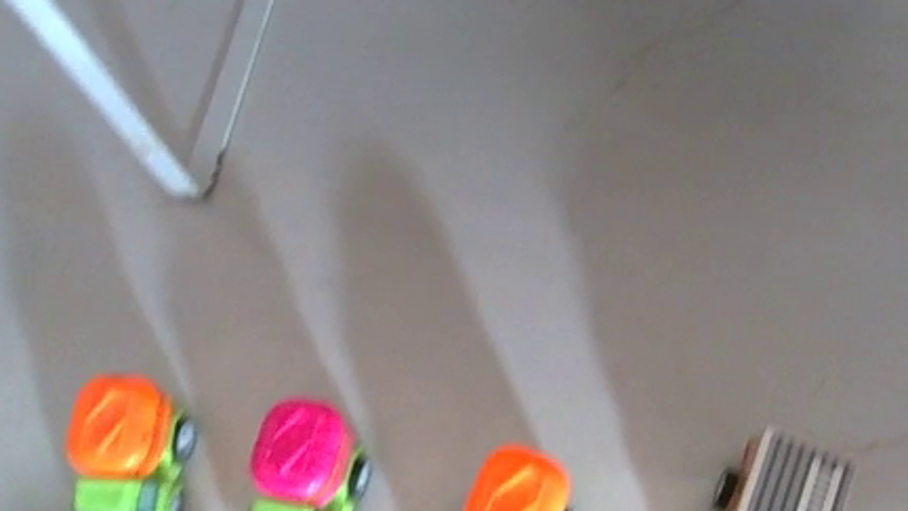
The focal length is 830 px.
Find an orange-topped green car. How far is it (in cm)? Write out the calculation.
Position in the image: (133, 438)
Edge pixels: (70, 462), (183, 462)
Size in pixels = 183 - 70 = 113 px
Real size: about 3.4 cm
Distance = focal length * real size / size in pixels = 830 * 3.4 / 113 = 25.0 cm
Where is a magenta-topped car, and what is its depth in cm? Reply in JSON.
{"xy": [310, 463], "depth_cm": 23.3}
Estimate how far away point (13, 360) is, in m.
0.290
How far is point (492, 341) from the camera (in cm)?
27.9
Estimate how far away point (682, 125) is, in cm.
30.5
